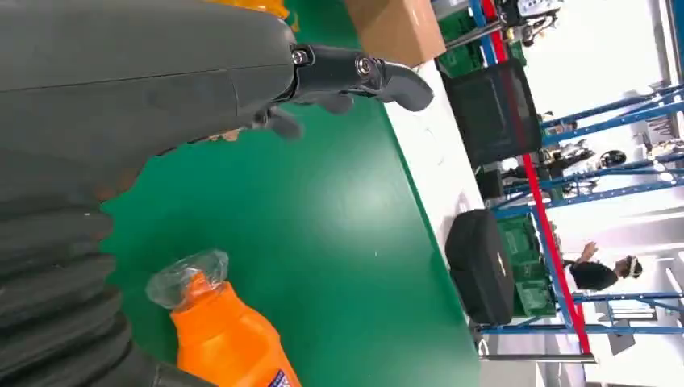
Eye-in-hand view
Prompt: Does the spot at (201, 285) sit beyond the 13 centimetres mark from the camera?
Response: yes

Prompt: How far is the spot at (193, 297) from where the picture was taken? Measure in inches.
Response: The spot at (193, 297) sits about 10.0 inches away.

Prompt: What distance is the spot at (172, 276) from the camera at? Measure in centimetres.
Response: Maybe 25.7 centimetres.

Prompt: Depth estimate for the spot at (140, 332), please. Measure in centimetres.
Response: The spot at (140, 332) sits about 24.5 centimetres away.

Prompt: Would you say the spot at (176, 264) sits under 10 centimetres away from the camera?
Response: no

